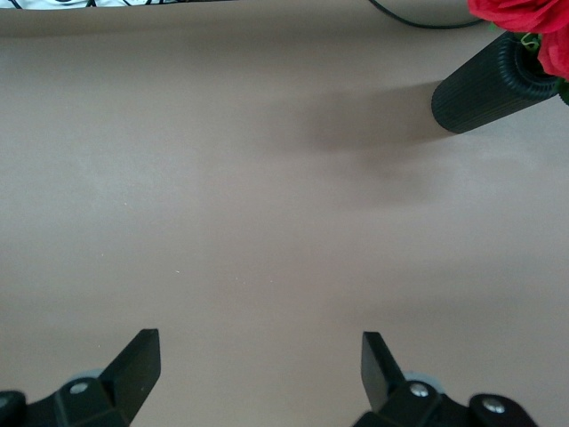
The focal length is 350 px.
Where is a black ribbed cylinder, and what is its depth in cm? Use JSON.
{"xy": [492, 86], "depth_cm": 41.9}
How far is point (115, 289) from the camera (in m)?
0.58
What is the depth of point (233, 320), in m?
0.59
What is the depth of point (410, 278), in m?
0.58
